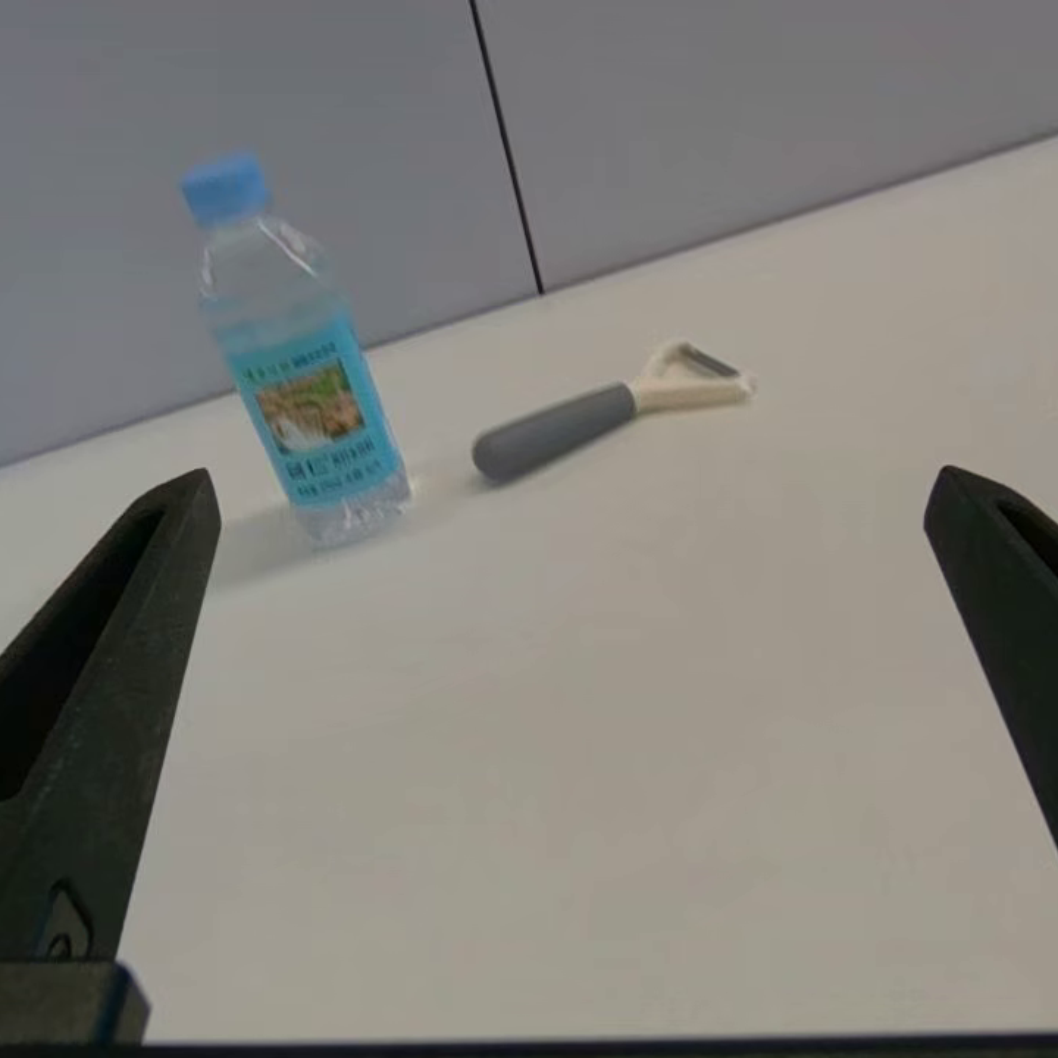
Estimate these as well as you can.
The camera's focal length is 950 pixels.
**Question:** Estimate depth: the handle located at [535, 438]. Round it.
**Answer:** About 46 centimeters

**Question:** depth of the bottle
Round it.
**Answer:** About 39 centimeters

**Question:** How far should the jaws open to grab the bottle? Round it.
**Answer:** About 6 centimeters

**Question:** Need the bottle's length. Round it.
**Answer:** About 17 centimeters

